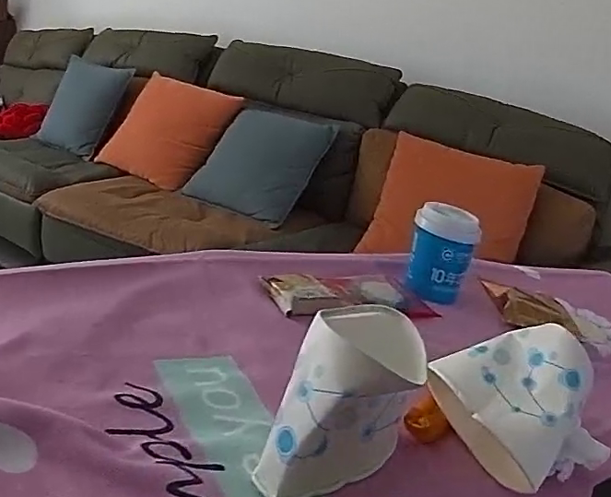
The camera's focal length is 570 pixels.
Using depth, how far is the point at (501,241) from the point at (535,134)?

1.4 ft.

Which sits further from the lens, the point at (501,241) or the point at (16,235)?

The point at (16,235).

Distance of the point at (367,143) from the lens?

5.6 ft.

what is distance of the point at (395,90) to the camera

6.0 ft.

How far from the camera would you say the point at (183,373) is?

1.0 ft.

the depth at the point at (434,251)?

1.5 ft.

Measure the point at (434,251) to the point at (395,90), straight line.

4.8 ft.

